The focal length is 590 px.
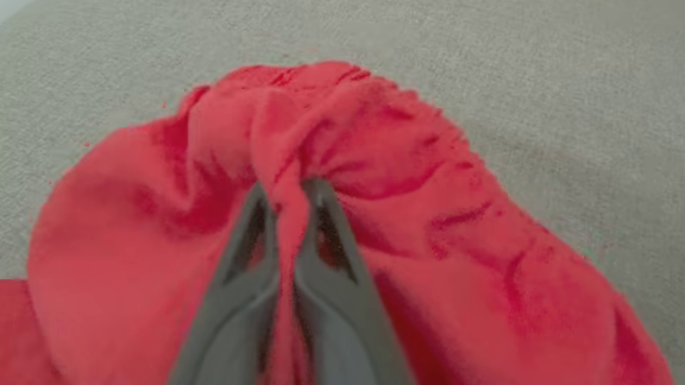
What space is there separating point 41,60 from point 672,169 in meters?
0.331

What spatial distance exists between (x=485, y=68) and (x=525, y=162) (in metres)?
0.071

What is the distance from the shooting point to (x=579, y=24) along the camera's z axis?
36.4 cm

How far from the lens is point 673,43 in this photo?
355 millimetres

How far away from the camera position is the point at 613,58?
0.340 meters

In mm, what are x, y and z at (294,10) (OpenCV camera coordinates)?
(-31, -115, 356)

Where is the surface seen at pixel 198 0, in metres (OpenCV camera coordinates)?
(-0.095, -0.126, 0.363)

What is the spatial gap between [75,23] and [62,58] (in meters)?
0.045

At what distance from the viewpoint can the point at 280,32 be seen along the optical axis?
0.333m

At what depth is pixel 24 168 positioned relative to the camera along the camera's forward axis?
9.56 inches

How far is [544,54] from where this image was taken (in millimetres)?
337

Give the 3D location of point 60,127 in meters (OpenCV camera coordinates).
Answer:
(-0.136, -0.031, 0.264)

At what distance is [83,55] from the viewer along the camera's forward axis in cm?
31.1

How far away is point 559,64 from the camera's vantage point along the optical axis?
12.99 inches

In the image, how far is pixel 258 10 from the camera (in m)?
0.354
